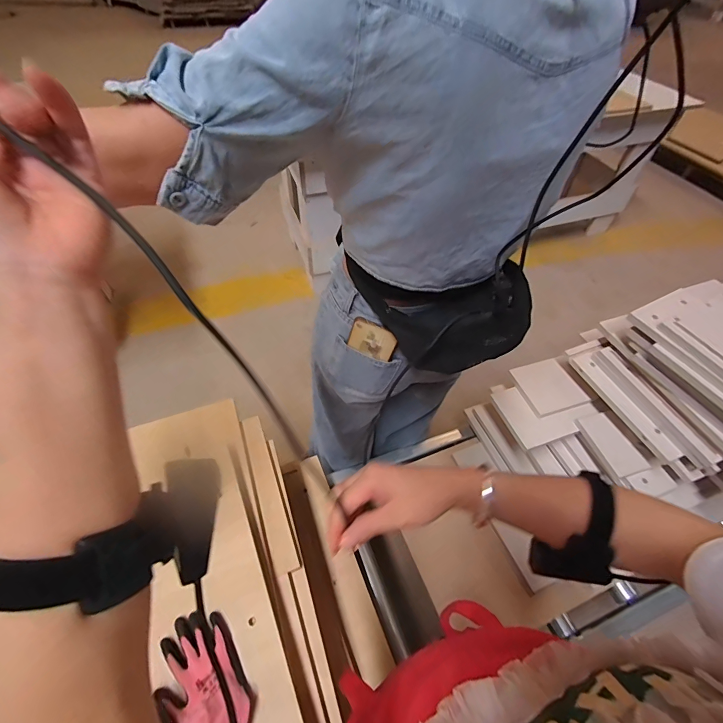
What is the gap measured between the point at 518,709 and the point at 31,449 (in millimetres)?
319

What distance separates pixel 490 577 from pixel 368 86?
3.409 feet

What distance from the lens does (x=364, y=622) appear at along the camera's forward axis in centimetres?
81.2

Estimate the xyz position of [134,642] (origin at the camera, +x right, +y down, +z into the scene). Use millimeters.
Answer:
(-119, 147, 202)

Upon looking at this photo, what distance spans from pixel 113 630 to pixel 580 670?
0.291m

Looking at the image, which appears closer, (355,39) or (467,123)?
(355,39)

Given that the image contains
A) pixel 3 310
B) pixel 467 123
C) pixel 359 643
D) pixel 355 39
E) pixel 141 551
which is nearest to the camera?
pixel 3 310

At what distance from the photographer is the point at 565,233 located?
2.543 metres

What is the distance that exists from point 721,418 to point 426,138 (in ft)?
2.590

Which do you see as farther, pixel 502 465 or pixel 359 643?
pixel 502 465

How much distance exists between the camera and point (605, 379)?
90.6 cm

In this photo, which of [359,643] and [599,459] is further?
[599,459]

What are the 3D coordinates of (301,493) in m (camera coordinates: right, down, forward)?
(-0.150, 0.331, 0.966)

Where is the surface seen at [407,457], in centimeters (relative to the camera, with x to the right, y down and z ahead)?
(14.1, 29.1, 117.3)

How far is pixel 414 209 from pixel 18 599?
42.0 cm

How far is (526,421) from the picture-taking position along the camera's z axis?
93.8cm

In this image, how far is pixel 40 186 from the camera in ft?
0.683

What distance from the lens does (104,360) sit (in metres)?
0.195

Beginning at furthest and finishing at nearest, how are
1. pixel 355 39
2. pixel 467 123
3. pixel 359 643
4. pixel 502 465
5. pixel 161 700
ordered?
pixel 502 465 > pixel 359 643 > pixel 161 700 > pixel 467 123 > pixel 355 39

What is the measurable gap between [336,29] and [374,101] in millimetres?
57

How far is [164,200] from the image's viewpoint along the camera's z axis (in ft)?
1.033

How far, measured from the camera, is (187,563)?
0.800 ft

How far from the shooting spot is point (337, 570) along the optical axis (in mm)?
860
